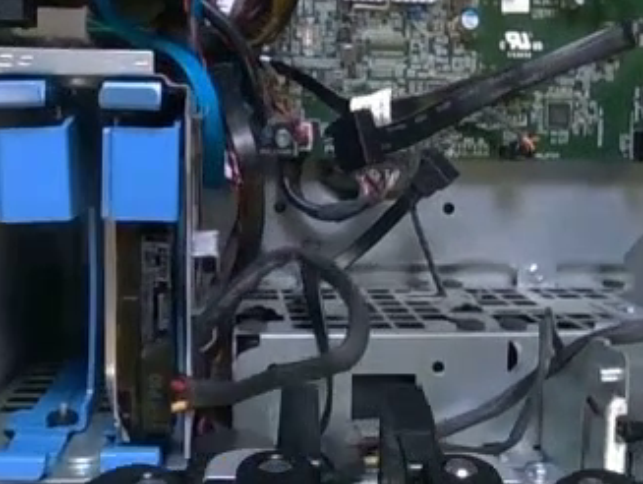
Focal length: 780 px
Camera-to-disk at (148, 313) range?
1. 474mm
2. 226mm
2
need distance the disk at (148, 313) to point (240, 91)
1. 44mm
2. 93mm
2
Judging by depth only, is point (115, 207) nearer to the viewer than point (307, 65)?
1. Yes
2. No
1
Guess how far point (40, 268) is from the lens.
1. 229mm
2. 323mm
2
